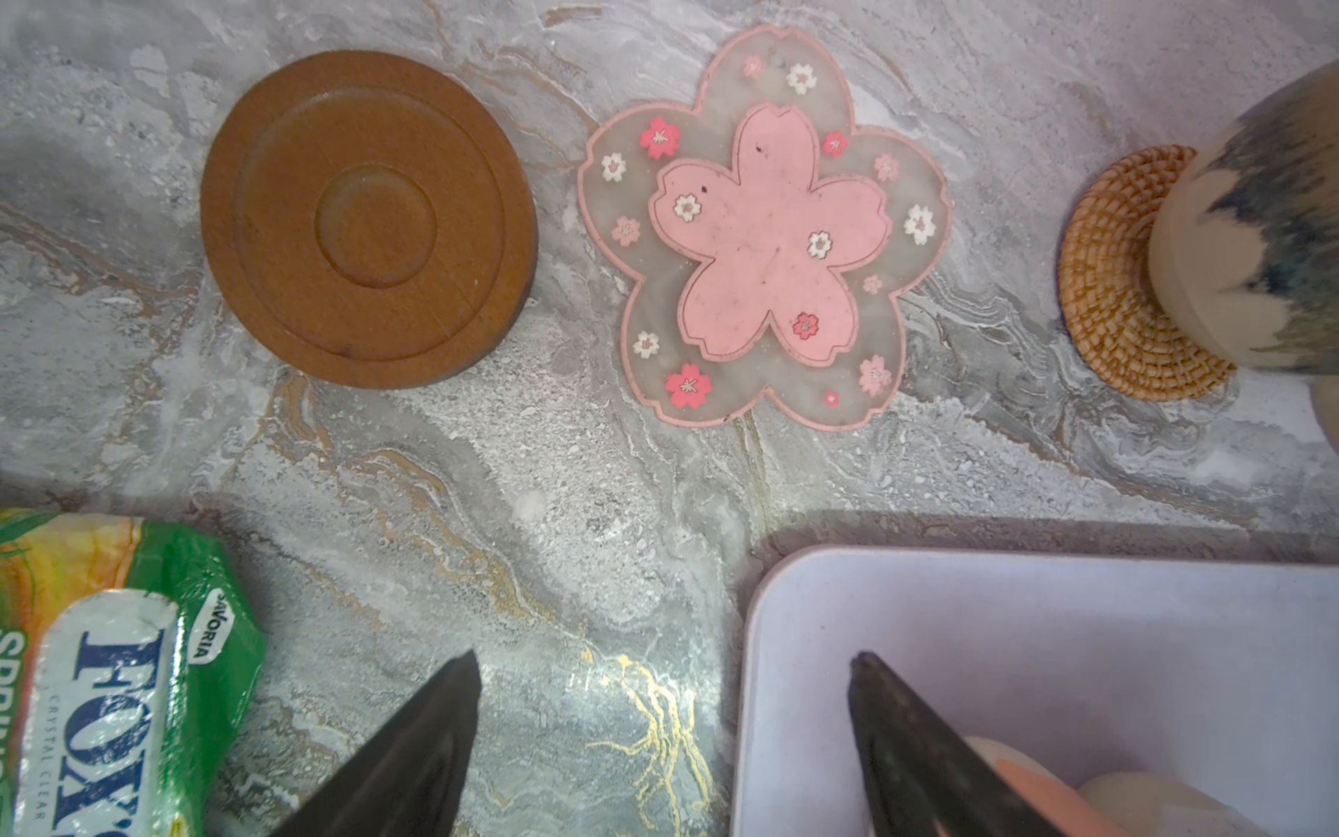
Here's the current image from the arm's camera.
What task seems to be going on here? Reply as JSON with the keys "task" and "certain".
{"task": "picking up or placing items among the coasters and the tray", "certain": false}

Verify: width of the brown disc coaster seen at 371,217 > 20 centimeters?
no

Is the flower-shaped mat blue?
No, it's pink.

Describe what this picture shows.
A gripper is above a grey marbled surface holding several coasters, a painted rounded object, a green packet and a pale tray with items in it.

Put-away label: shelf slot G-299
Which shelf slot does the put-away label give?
G-299

